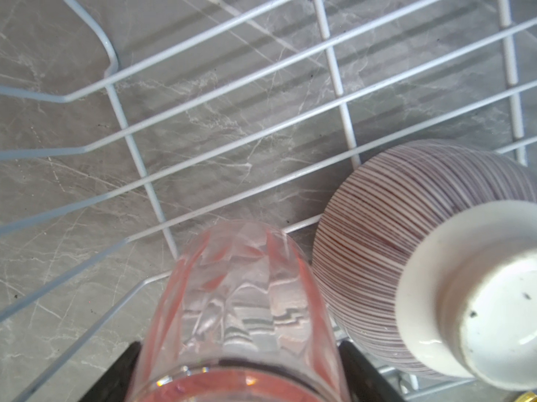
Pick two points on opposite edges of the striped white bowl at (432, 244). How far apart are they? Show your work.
Real span ≈ 8.7 cm
Edges: (444, 375), (479, 150)
Span in the image = √((479 − 444)² + (375 − 150)²) = 228 px
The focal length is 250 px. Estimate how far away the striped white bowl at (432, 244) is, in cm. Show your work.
Distance from the camera = focal length × real span ÷ span in the image = 250 × 8.7 ÷ 228 = 9.5 cm
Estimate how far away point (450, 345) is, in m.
0.088
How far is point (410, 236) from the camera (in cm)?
9.2
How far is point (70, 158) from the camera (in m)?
0.156
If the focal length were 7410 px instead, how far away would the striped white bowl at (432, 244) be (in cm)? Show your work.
Distance from the camera = focal length × real span ÷ span in the image = 7410 × 8.7 ÷ 228 = 282.7 cm
